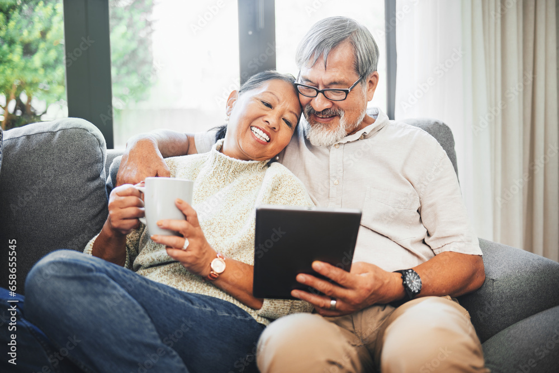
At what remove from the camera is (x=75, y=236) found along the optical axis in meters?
1.23

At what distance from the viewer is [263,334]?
2.89 feet

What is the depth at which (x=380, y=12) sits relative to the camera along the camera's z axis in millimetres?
2488

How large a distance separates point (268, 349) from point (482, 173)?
2.13 meters

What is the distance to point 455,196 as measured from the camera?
1.22 m

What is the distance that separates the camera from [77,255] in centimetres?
81

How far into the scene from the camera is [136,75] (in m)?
2.08

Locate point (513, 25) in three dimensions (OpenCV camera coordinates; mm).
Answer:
(1513, -1041, 2471)

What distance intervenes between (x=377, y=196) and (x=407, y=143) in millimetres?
224

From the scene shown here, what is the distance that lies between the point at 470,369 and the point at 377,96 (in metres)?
2.05

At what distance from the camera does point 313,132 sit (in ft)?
4.35

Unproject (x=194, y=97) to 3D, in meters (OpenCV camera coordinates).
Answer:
(-0.49, -0.51, 2.20)

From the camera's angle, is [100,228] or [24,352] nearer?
[24,352]

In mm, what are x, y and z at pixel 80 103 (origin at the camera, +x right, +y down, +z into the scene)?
(-1003, -417, 1928)

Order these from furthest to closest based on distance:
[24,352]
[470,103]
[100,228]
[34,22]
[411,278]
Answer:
[470,103] > [34,22] > [100,228] > [411,278] > [24,352]

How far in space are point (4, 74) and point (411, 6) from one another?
226cm

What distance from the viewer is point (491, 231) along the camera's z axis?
245cm

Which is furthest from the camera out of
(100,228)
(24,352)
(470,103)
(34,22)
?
(470,103)

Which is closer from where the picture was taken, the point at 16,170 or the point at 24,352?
the point at 24,352

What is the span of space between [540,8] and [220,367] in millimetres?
2960

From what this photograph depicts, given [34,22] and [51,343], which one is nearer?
[51,343]

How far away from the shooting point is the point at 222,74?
2211 mm

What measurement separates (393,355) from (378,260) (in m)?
0.40
